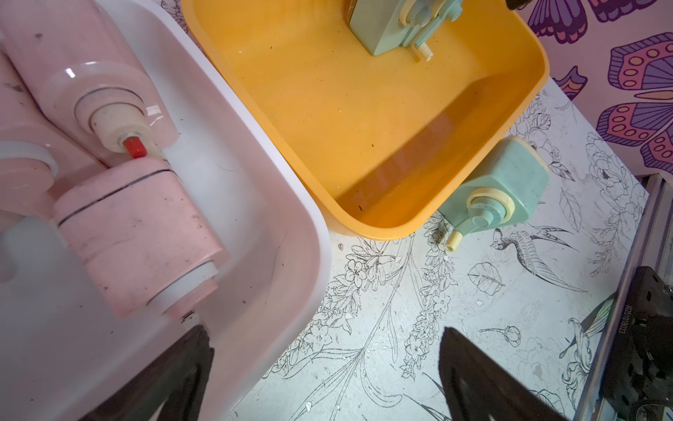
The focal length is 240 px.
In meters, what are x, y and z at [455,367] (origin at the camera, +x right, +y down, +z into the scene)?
(0.048, 0.055, 0.086)

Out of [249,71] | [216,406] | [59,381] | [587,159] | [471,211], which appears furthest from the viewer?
[587,159]

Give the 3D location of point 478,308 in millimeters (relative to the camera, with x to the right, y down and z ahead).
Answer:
(162, 101, 248)

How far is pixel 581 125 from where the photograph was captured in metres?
0.39

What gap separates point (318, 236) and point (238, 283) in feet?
0.29

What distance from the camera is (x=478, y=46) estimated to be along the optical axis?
316 mm

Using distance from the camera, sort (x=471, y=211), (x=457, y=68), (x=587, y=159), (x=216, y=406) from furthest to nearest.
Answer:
(x=587, y=159), (x=457, y=68), (x=471, y=211), (x=216, y=406)

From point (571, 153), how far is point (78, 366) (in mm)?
610

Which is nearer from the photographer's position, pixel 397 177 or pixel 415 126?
pixel 397 177

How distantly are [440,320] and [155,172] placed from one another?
261 millimetres

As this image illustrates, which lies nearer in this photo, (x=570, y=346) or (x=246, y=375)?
(x=246, y=375)

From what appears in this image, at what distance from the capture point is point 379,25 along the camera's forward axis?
26.6cm

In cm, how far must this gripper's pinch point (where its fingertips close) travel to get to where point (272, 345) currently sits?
4.5

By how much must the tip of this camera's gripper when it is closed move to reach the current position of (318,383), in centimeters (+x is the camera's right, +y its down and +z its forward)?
(-0.6, 8.3, 9.4)

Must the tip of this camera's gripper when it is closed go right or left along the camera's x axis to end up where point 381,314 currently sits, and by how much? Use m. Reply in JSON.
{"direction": "right", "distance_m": 0.052}

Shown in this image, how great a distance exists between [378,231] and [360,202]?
0.08 meters

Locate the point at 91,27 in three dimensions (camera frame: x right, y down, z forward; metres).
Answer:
(-0.129, -0.092, 0.130)

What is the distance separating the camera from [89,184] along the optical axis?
0.373 ft

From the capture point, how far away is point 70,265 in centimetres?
16.3

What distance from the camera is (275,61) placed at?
0.25 m

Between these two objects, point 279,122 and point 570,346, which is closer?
point 279,122

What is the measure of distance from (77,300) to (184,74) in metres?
0.17

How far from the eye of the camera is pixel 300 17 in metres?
0.26

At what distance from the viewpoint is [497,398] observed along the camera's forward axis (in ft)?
0.21

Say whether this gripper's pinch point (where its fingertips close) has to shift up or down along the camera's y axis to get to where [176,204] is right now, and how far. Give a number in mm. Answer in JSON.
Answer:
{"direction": "up", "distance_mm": 51}

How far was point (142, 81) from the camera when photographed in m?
0.14

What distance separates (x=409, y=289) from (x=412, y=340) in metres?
0.04
